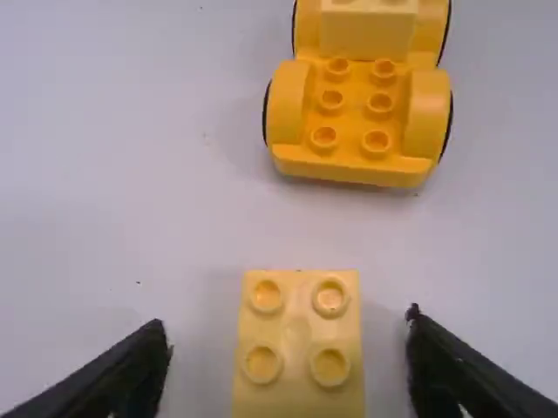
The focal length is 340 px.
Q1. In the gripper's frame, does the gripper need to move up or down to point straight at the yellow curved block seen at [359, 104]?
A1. Move up.

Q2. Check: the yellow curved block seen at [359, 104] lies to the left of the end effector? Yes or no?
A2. No

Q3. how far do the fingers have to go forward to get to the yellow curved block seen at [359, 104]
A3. It's 1.9in.

